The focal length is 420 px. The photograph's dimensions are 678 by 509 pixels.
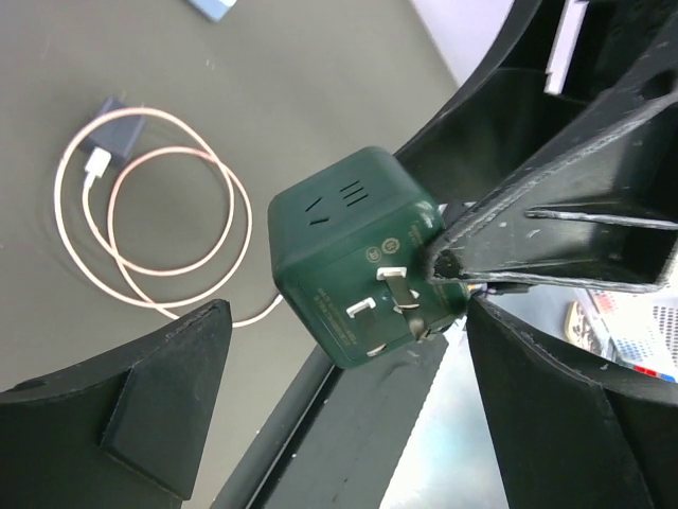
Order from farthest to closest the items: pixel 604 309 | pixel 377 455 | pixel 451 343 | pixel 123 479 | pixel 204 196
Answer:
pixel 604 309 → pixel 451 343 → pixel 377 455 → pixel 204 196 → pixel 123 479

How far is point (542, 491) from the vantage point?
89mm

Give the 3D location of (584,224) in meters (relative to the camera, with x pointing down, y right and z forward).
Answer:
(-0.010, 0.078, 0.133)

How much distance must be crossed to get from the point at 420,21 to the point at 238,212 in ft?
1.356

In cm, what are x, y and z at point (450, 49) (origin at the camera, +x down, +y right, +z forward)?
(-31.5, 16.3, 62.9)

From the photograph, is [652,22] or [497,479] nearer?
[652,22]

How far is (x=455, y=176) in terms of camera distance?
0.601 feet

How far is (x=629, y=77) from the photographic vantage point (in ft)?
0.380

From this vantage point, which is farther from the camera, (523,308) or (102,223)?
(523,308)

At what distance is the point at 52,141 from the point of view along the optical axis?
265 mm

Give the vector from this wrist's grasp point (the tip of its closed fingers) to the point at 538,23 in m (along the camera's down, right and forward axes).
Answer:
(-0.111, 0.076, 0.013)

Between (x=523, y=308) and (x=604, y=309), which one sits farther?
(x=604, y=309)

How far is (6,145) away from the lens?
0.249 meters

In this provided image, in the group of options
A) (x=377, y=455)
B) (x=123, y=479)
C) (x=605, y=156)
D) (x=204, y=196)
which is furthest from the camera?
(x=377, y=455)

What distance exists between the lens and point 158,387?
0.311 ft

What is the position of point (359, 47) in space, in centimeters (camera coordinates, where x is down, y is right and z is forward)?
(-24.2, 1.8, 47.8)

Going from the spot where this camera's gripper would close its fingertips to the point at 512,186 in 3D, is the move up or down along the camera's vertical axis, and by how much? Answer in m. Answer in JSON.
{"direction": "up", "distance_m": 0.039}

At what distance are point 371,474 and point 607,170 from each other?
0.364 meters

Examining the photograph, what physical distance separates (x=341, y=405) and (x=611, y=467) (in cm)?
34.3

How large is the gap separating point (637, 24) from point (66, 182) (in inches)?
12.21

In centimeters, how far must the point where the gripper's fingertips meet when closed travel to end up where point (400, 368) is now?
31.7

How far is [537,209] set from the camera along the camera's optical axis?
0.411ft

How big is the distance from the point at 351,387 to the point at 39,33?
36.6cm

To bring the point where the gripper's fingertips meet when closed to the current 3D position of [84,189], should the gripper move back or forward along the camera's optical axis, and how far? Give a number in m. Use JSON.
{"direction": "forward", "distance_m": 0.106}

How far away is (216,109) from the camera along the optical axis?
346mm

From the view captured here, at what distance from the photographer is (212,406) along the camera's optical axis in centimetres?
13.1

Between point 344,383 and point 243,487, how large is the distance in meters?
0.123
